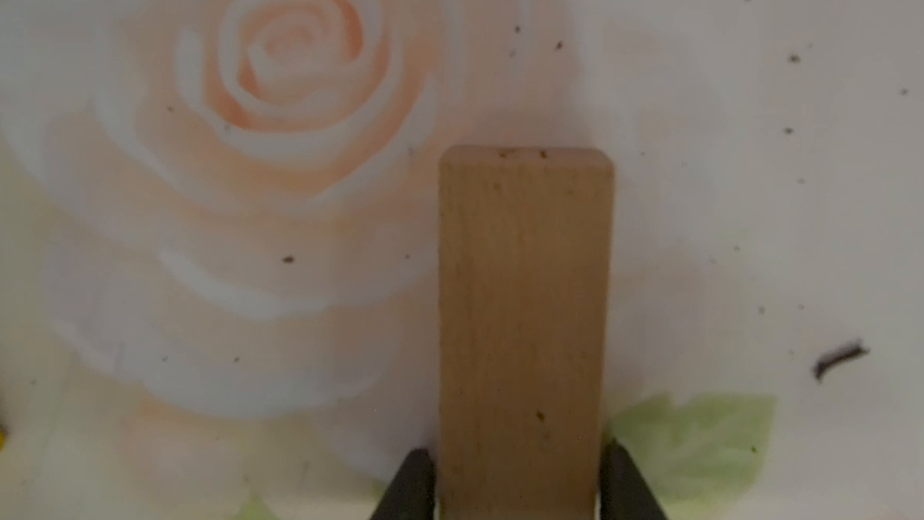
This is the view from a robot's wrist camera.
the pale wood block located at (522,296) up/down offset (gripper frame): 4.0 centimeters up
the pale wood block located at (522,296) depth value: 7.7 centimeters
